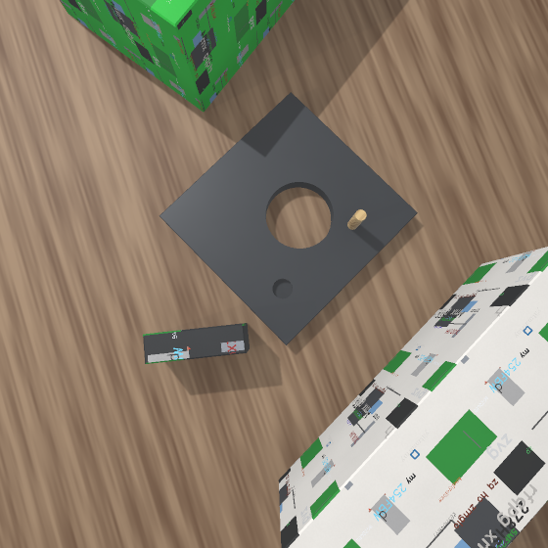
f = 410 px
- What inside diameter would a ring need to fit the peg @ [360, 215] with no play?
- 0.7 cm
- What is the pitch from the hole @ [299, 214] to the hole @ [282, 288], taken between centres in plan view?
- 5.1 cm
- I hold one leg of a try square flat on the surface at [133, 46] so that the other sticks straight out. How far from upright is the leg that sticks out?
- 90°
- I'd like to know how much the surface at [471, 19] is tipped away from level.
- 0°
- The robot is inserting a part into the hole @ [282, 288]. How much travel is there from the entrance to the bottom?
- 0.4 cm
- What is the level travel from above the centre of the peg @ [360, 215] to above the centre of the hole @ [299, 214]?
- 3.6 cm
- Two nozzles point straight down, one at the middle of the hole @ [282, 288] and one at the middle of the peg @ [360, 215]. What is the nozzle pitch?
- 6.4 cm
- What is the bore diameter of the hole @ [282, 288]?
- 1.3 cm
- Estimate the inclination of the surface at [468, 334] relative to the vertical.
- 0°
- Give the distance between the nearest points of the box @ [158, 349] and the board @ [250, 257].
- 0.8 cm
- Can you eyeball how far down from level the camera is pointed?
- 84°
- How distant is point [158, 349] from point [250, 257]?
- 8.3 cm
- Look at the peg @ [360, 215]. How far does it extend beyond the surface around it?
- 2.6 cm
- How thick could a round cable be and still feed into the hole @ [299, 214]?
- 4.6 cm
